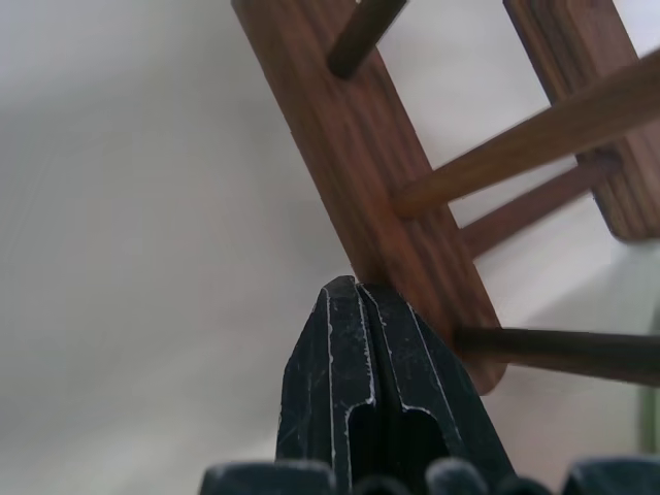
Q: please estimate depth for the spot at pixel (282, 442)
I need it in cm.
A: 5.6 cm.
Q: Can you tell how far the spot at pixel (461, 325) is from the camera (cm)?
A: 10.5 cm.
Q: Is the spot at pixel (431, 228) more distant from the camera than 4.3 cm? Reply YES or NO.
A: YES.
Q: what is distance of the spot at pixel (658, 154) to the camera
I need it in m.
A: 0.140 m.
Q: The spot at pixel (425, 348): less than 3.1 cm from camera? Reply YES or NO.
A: NO.
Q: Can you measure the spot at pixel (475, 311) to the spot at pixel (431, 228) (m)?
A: 0.025 m.
